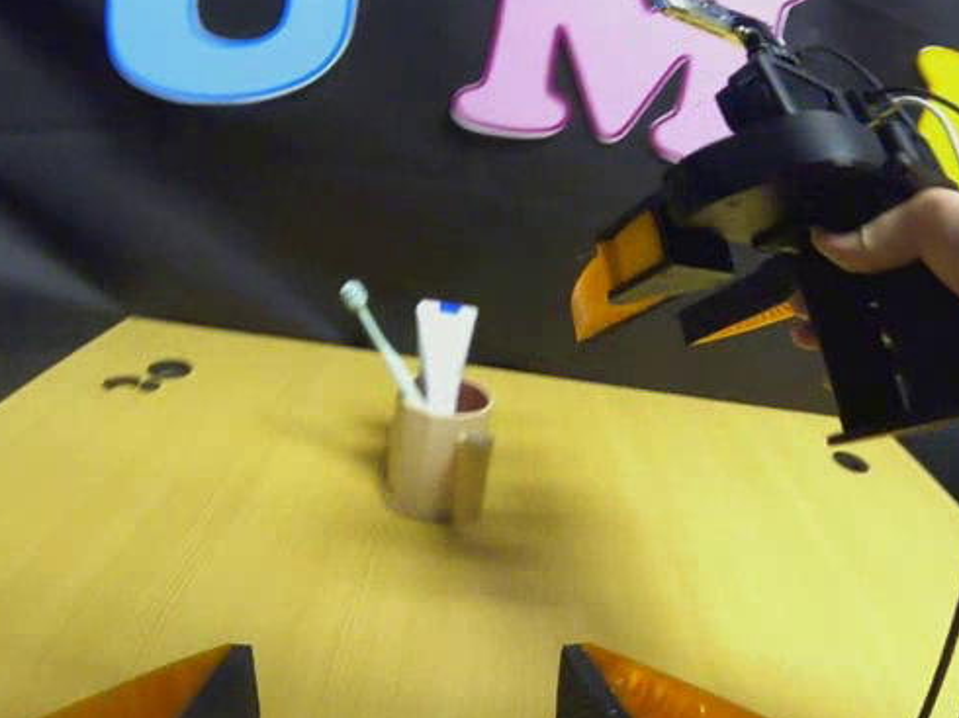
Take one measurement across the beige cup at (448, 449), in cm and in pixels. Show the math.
Physical span ≈ 8.2 cm
Opposite edges: (386, 444), (489, 453)
Apparent span = √((489 − 386)² + (453 − 444)²) = 103 px
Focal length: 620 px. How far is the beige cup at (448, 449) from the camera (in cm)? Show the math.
Depth = focal length × physical span / apparent span = 620 × 8.2 / 103 = 49.4 cm
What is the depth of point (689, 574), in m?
0.43
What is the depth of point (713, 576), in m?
0.43
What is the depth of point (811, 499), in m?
0.56
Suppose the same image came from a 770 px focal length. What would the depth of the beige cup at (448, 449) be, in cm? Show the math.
Depth = focal length × physical span / apparent span = 770 × 8.2 / 103 = 61.3 cm
